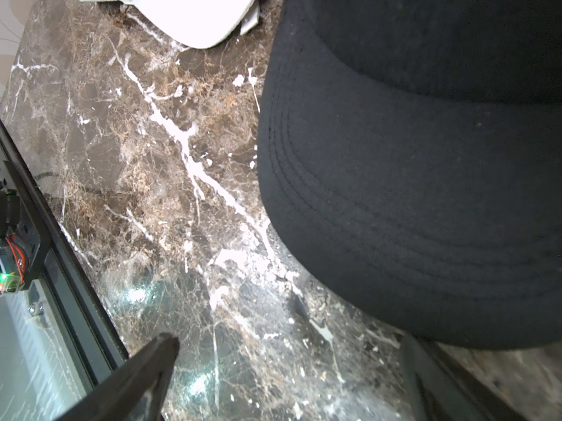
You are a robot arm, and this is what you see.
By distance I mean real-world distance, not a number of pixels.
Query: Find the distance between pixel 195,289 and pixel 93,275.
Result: 13.8 cm
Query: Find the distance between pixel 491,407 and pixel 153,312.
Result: 20.3 cm
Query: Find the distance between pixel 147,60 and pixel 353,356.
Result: 27.9 cm
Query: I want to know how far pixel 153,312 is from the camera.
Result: 19.0 cm
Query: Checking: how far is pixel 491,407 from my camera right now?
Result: 5.8 cm
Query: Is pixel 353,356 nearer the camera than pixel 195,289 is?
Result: yep
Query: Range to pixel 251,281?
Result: 14.9 cm
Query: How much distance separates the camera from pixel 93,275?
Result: 23.7 cm
